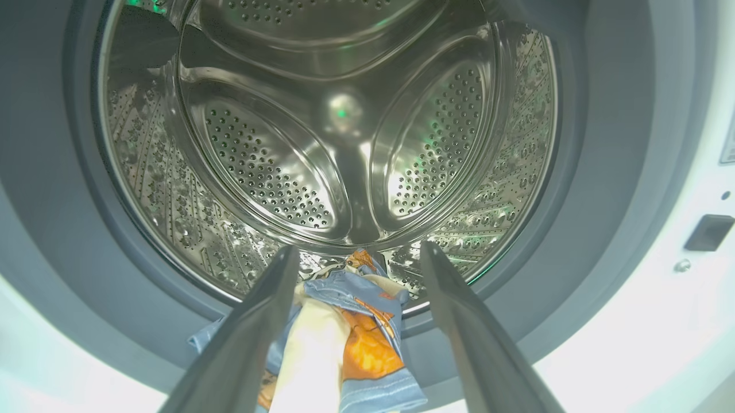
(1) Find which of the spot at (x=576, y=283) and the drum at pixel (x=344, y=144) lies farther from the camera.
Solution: Probably the drum at pixel (x=344, y=144).
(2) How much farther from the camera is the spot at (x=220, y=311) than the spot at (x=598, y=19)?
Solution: by 4.7 in
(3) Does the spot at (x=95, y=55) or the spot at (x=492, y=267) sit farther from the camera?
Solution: Probably the spot at (x=492, y=267).
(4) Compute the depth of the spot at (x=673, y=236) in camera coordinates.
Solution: Looks like 5.5 in.
